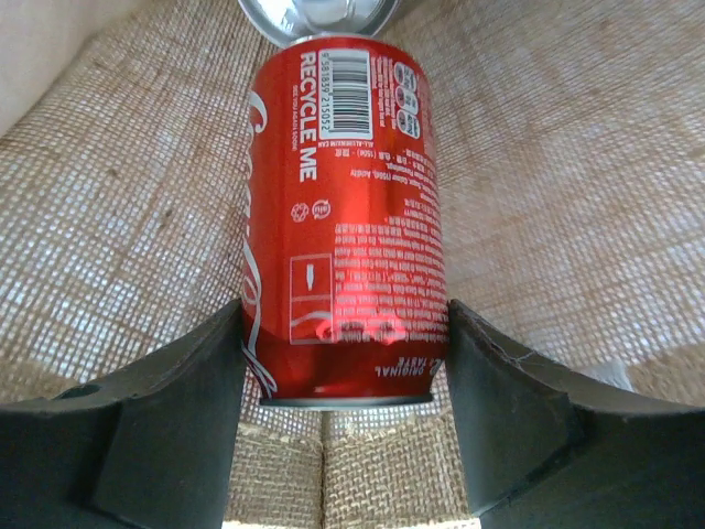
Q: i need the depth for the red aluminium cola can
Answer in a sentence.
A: The red aluminium cola can lies at roughly 118 mm from the camera.
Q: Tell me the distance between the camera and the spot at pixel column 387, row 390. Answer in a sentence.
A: From where the picture was taken, the spot at pixel column 387, row 390 is about 109 mm away.
